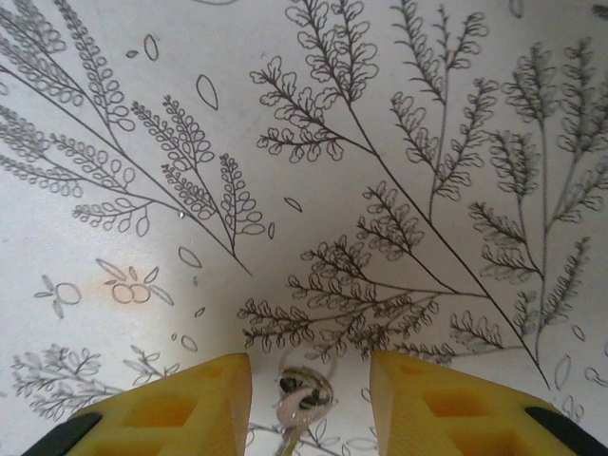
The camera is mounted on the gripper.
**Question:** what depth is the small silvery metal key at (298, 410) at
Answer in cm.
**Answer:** 10.3

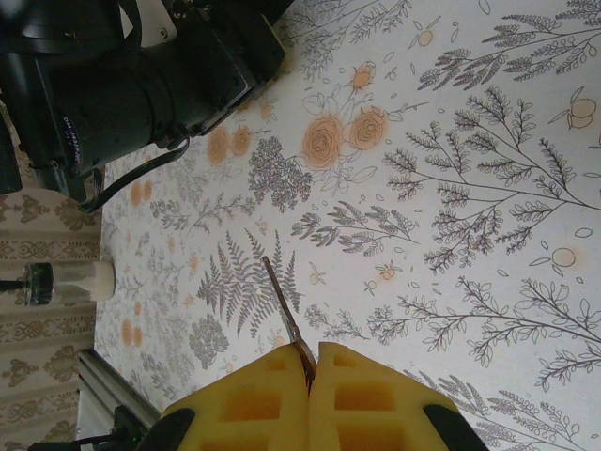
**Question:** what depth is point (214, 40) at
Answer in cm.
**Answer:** 23.7

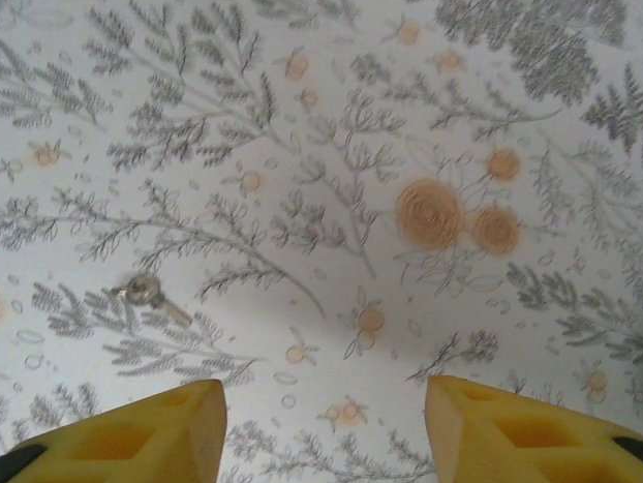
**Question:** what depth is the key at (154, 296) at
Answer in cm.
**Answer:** 19.1

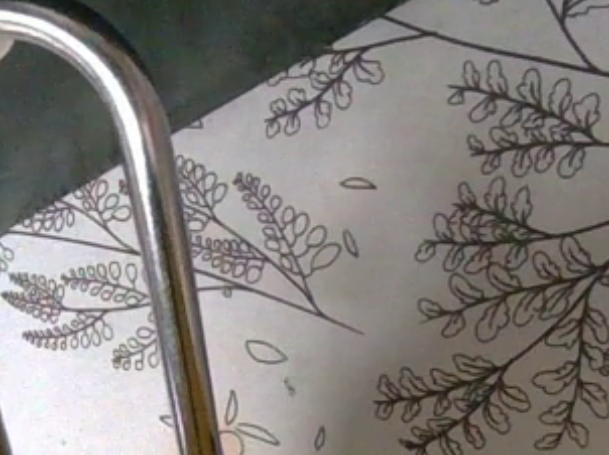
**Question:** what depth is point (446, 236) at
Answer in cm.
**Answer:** 10.2

